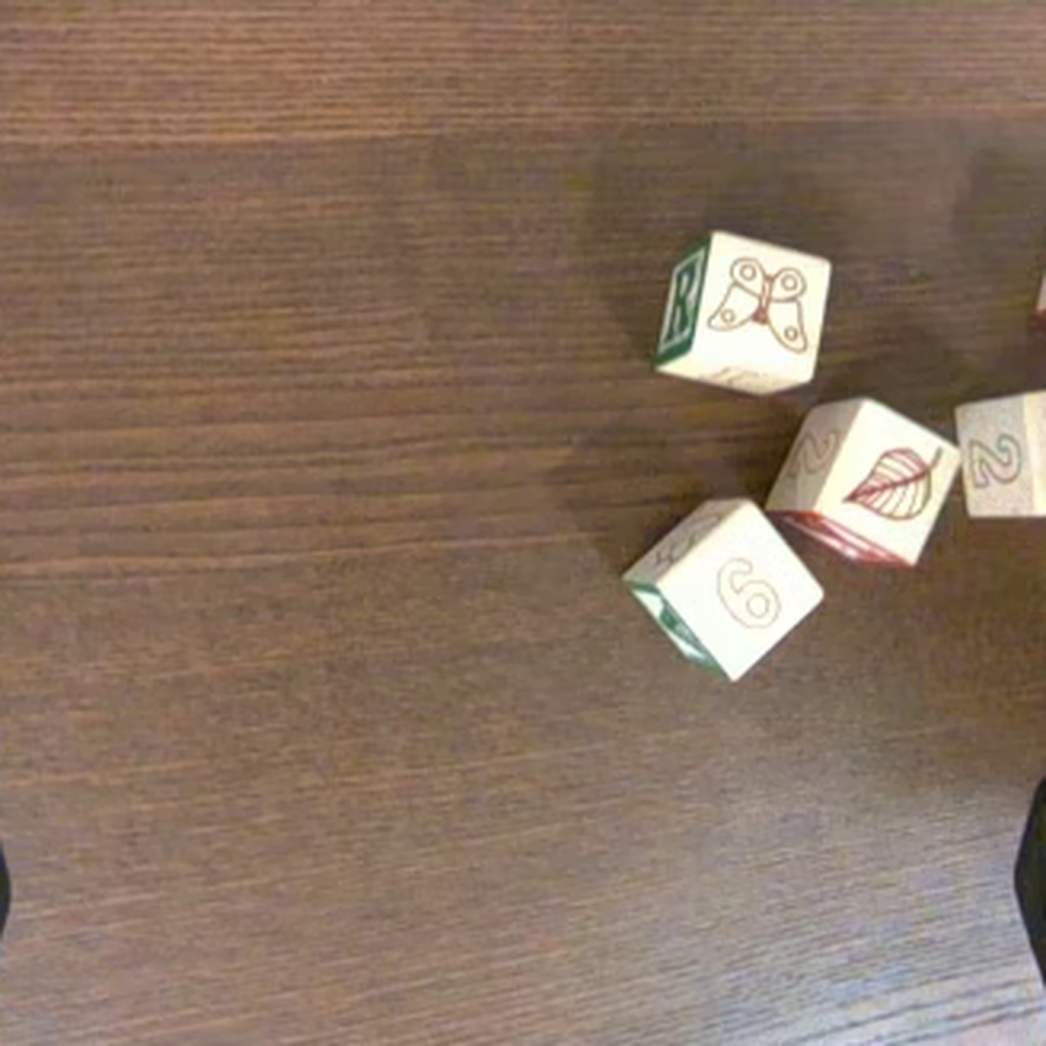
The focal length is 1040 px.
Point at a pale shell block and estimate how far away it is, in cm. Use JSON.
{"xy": [725, 588], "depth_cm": 23.8}
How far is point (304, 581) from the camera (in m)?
0.252
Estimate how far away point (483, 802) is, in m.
0.256
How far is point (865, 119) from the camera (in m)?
0.284
